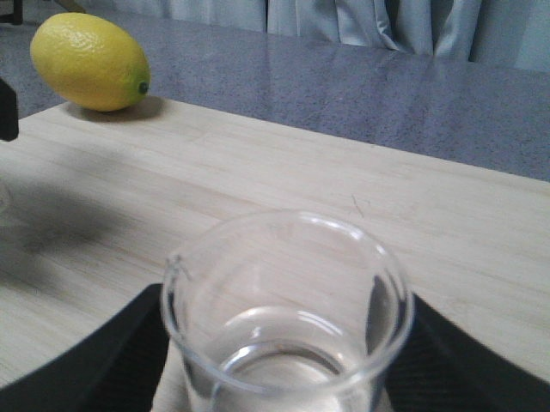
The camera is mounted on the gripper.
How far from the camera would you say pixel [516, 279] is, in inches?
6.5 inches or so.
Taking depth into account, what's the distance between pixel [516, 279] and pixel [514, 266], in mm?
Roughly 8 millimetres.
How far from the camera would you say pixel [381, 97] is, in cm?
It's roughly 40.2 centimetres from the lens.
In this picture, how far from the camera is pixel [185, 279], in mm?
98 millimetres from the camera.
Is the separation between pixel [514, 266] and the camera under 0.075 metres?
no
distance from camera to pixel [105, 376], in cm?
Its depth is about 7.2 centimetres.
